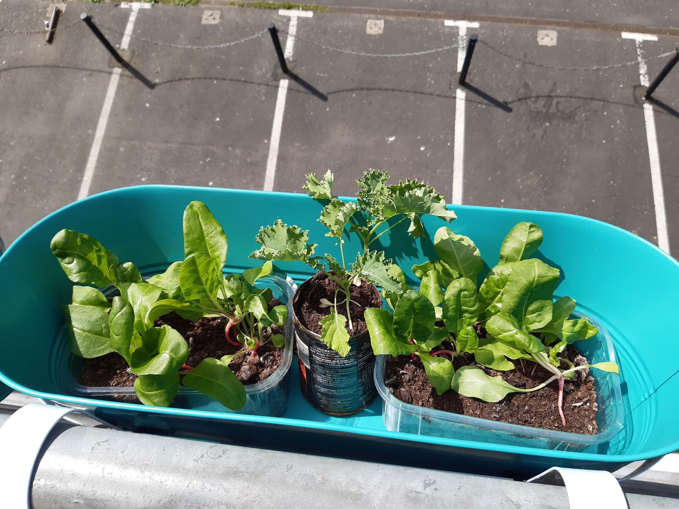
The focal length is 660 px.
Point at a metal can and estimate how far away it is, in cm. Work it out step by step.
Location: (334, 369)
Endpoints: (293, 297), (358, 410)
Apparent size = sqrt((358 - 293)^2 + (410 - 297)^2) = 130 px
Actual size: about 10.0 cm
Distance = focal length * actual size / apparent size = 660 * 10.0 / 130 = 50.8 cm
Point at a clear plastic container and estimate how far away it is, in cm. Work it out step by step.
Location: (515, 431)
Endpoints: (385, 423), (621, 401)
Apparent size = sqrt((621 - 385)^2 + (423 - 401)^2) = 237 px
Actual size: about 17.8 cm
Distance = focal length * actual size / apparent size = 660 * 17.8 / 237 = 49.6 cm
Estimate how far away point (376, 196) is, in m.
0.482
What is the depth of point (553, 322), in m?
0.506
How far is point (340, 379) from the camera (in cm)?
49.6
